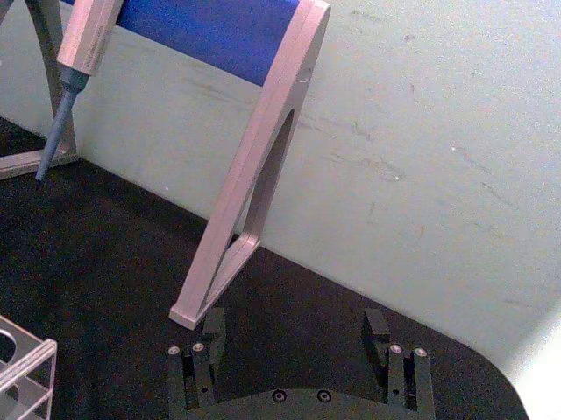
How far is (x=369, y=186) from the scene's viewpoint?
397 millimetres

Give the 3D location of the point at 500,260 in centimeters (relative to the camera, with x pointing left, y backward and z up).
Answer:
(-24.9, -38.4, -5.6)

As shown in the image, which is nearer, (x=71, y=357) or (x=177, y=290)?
(x=71, y=357)

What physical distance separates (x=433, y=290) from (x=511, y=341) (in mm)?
112

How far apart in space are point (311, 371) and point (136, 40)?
16.53 inches

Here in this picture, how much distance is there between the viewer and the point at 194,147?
1.453 ft

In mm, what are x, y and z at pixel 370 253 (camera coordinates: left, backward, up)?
(-112, -420, -52)

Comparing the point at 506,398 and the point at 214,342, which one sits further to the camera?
the point at 506,398

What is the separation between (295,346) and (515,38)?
35.2 centimetres

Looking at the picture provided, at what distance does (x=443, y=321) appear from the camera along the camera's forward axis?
42.4 centimetres

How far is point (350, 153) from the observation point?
0.390 meters

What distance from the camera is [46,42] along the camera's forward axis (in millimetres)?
368

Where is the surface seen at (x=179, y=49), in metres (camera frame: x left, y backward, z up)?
(0.079, -0.274, 0.129)

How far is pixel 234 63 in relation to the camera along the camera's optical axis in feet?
0.869

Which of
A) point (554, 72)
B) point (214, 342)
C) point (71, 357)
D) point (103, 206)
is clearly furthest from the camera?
point (103, 206)

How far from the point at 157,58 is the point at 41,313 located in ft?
1.011

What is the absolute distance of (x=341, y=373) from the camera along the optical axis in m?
0.314

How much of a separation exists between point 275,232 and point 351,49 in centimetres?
22.8

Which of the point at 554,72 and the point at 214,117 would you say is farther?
the point at 214,117

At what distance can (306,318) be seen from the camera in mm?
361

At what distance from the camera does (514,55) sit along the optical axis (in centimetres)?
32.0

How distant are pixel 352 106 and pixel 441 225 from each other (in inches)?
6.56

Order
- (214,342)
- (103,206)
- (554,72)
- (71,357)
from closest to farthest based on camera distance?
(214,342) → (71,357) → (554,72) → (103,206)
